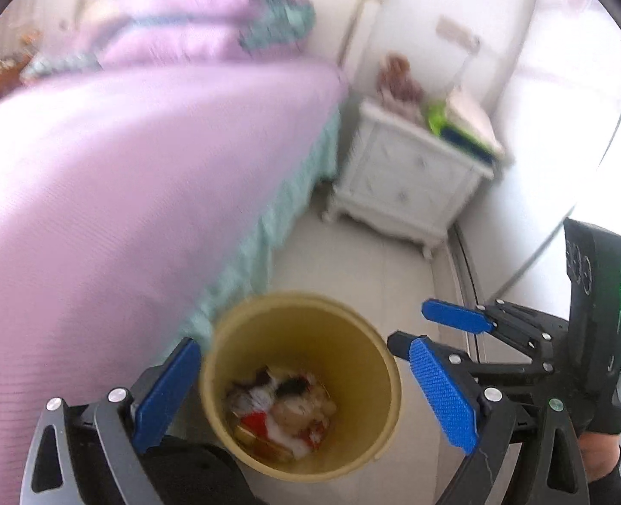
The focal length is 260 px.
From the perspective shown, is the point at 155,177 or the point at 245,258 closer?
the point at 155,177

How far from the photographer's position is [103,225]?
0.420 feet

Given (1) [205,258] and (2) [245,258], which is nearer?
(1) [205,258]

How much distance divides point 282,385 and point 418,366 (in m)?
0.488

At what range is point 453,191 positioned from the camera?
0.801m

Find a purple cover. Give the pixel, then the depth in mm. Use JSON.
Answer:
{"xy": [111, 185], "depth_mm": 144}

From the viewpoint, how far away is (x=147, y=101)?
242mm

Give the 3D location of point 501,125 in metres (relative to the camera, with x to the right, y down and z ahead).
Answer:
(0.716, -0.487, 0.716)

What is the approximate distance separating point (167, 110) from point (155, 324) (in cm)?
22.3

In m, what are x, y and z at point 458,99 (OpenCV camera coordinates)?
(0.498, -0.522, 0.683)

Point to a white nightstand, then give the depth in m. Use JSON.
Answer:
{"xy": [412, 185], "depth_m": 0.837}

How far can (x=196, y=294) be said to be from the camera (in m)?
0.255

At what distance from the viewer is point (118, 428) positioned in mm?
43

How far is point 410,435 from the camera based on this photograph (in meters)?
0.536

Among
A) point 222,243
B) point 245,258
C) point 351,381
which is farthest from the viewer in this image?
point 351,381

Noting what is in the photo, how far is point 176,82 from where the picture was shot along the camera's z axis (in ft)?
1.058

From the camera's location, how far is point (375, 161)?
2.679ft

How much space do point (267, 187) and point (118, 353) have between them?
11.90 inches

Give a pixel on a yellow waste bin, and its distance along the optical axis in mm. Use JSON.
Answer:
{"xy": [360, 323], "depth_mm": 404}

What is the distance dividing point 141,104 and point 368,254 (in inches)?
33.40
